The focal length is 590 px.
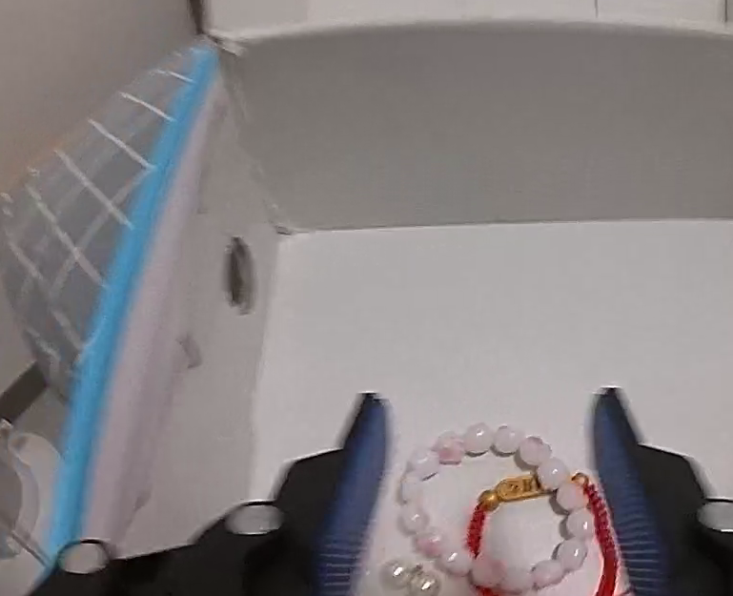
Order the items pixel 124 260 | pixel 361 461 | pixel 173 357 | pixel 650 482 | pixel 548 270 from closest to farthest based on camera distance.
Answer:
pixel 650 482 < pixel 361 461 < pixel 124 260 < pixel 173 357 < pixel 548 270

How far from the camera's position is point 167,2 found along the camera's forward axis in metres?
0.793

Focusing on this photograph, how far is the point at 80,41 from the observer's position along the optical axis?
733 millimetres

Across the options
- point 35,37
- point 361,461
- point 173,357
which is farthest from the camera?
point 35,37

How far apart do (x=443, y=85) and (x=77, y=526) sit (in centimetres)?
20.8

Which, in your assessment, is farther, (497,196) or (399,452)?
(497,196)

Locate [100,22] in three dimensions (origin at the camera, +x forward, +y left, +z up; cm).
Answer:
(74.0, 41.6, 39.1)

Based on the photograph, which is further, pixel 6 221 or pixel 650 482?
pixel 6 221

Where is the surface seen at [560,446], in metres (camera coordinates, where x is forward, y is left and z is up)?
(0.228, -0.079, -0.063)

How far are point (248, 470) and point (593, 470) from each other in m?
0.144

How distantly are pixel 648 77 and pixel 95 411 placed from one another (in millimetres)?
241

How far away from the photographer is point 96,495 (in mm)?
131

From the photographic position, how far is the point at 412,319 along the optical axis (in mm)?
276

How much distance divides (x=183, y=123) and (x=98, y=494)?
0.408 ft

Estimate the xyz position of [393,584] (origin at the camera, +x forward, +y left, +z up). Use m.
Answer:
(0.207, -0.006, -0.110)

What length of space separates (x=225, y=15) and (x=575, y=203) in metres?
0.194

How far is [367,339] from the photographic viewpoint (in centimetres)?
27.3

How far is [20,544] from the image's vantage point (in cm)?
74.6

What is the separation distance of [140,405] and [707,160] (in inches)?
10.70

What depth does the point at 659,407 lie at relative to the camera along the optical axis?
230 mm

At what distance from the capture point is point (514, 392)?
0.246 metres

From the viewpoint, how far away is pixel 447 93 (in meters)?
0.237

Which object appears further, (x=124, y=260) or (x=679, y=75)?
(x=679, y=75)
